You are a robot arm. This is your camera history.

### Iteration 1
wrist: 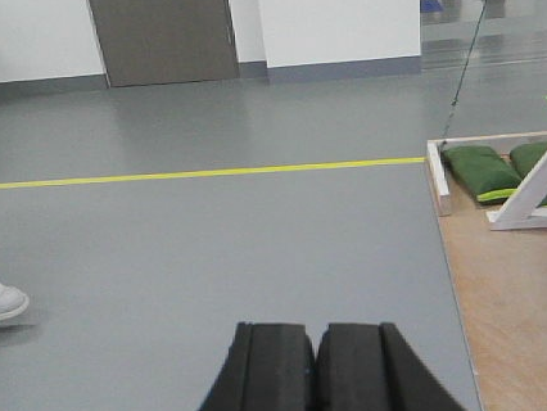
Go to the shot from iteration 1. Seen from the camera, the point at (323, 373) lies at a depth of 0.10 metres.
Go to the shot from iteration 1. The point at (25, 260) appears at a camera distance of 2.23 metres.

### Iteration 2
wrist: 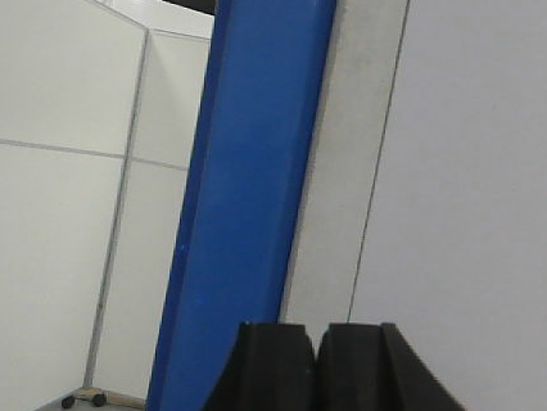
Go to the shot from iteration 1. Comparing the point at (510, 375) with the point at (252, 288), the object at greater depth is the point at (252, 288).
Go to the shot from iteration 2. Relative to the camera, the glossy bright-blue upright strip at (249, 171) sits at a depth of 0.32 metres.
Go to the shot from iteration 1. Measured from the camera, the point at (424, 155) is 2.62 metres away.
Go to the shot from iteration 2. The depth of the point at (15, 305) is 2.34 metres.
